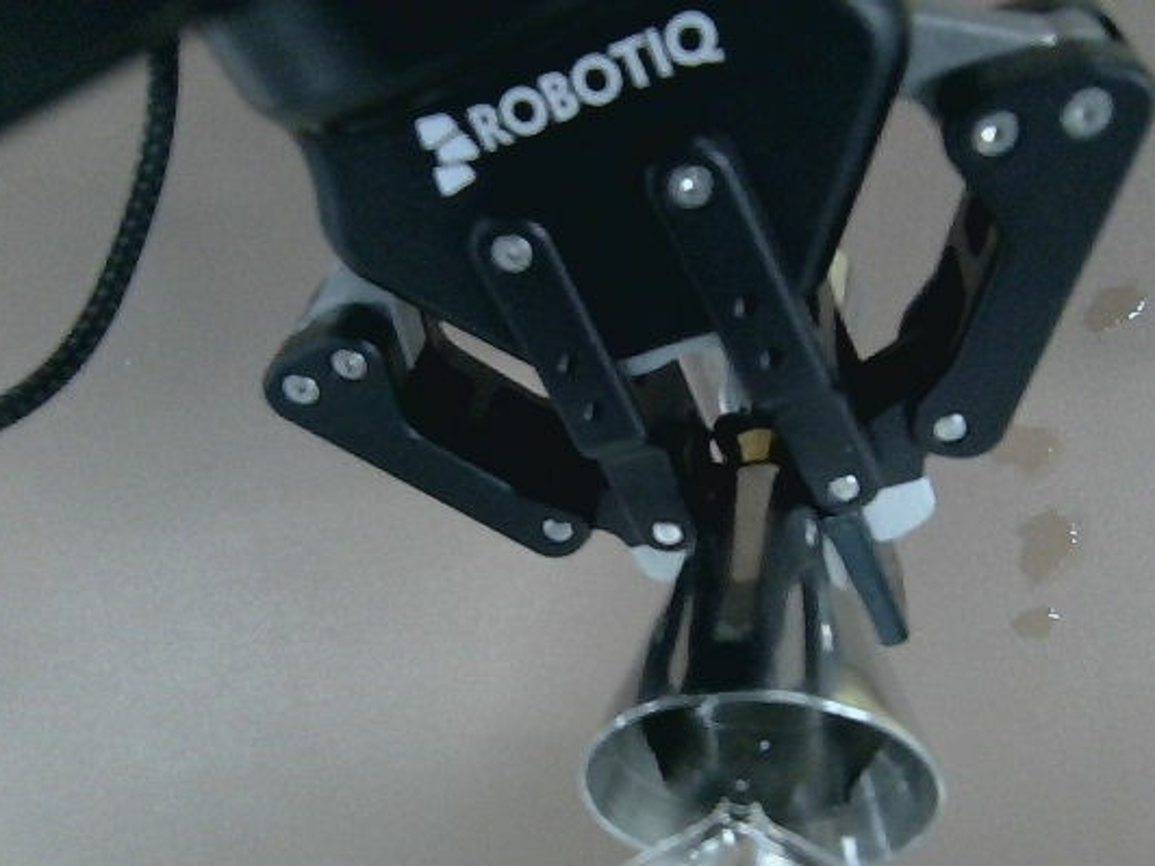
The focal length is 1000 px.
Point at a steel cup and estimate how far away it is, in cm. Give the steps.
Pixel: (763, 760)
Edge pixels: (654, 631), (933, 763)
Apparent span = √((933 - 654)² + (763 - 631)²) = 309 px
Physical span ≈ 4.0 cm
Depth = focal length × physical span / apparent span = 1000 × 4.0 / 309 = 12.9 cm
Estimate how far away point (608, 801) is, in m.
0.135
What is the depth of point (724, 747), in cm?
13.7
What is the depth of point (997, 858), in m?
0.369
